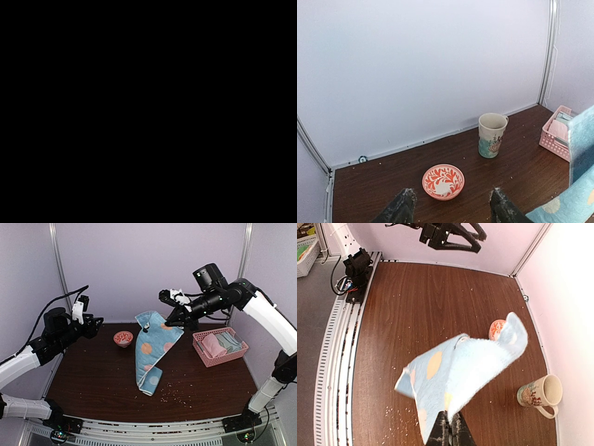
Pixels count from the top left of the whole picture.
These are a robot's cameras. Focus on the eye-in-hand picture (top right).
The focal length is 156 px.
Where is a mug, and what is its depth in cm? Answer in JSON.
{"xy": [492, 135], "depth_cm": 46.0}
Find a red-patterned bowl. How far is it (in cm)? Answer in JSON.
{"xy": [443, 180], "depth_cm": 44.1}
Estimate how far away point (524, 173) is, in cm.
45.5
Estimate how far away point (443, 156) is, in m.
0.550
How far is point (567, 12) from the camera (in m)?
0.520
